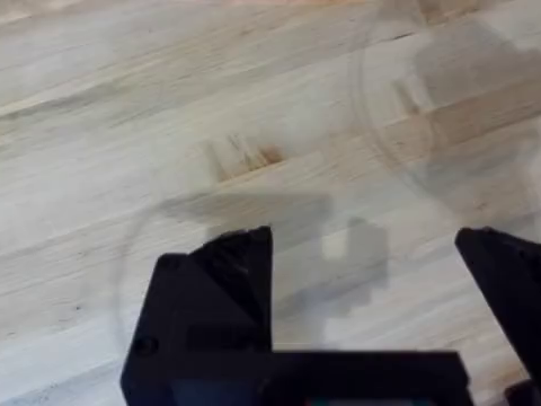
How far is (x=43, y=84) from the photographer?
1.410 feet

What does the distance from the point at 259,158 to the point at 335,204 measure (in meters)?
0.096

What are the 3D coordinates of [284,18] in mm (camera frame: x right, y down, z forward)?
(16, -204, 456)

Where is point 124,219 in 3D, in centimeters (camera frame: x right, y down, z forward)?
(-15.2, 1.7, 42.8)

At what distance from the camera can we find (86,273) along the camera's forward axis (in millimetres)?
421

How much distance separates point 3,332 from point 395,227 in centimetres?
41.9

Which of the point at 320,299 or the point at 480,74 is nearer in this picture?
the point at 320,299

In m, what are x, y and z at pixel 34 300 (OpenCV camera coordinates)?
(-0.239, 0.099, 0.415)

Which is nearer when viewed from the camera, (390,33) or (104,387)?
(104,387)

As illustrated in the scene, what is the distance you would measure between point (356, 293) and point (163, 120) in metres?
0.278

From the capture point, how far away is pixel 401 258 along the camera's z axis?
449 mm

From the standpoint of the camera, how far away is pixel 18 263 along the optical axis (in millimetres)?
416

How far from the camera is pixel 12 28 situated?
431 mm

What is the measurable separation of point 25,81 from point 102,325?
0.264m

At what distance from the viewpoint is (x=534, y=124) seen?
0.473m

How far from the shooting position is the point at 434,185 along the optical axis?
0.458 metres

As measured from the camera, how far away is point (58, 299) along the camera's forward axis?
41.7 centimetres

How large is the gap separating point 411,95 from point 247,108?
0.610ft

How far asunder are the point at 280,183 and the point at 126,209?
0.163 m

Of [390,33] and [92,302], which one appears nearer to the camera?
[92,302]

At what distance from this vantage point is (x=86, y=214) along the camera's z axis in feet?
1.393
